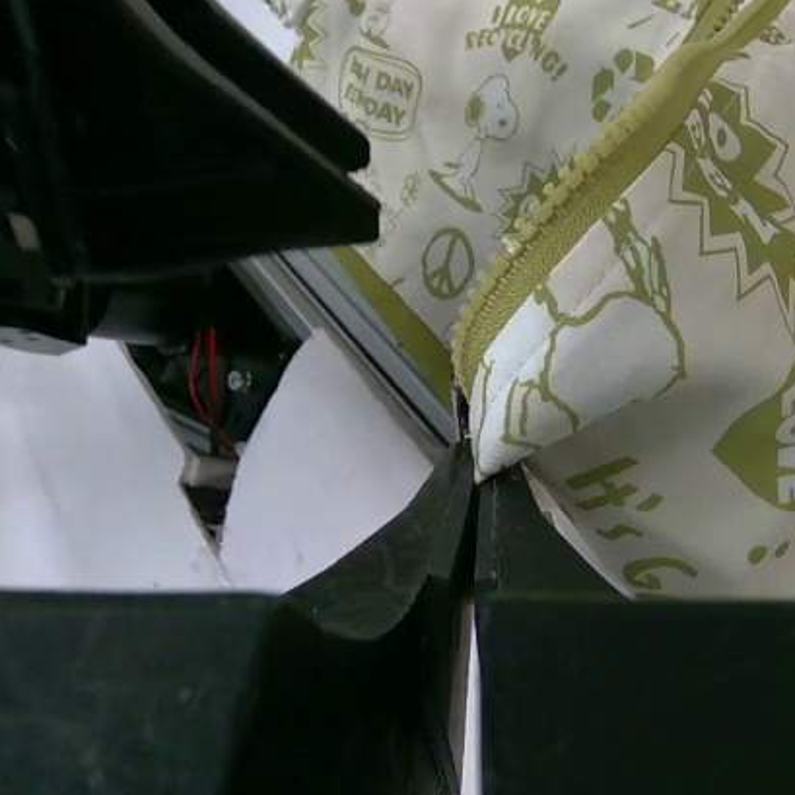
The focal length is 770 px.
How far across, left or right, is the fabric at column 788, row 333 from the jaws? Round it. 6 cm to the right
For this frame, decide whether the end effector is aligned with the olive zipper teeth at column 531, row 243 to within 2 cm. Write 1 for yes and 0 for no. 0
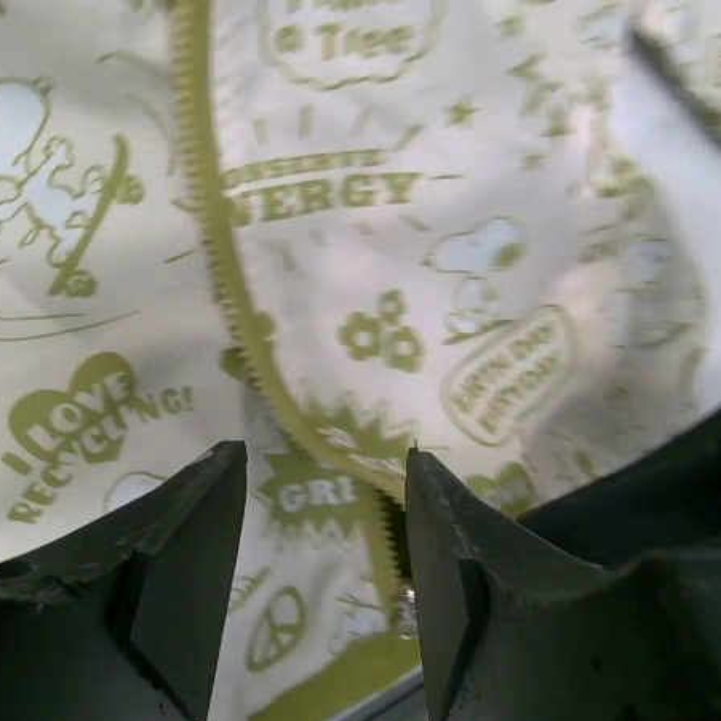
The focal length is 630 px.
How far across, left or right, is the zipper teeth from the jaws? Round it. 4 cm to the left
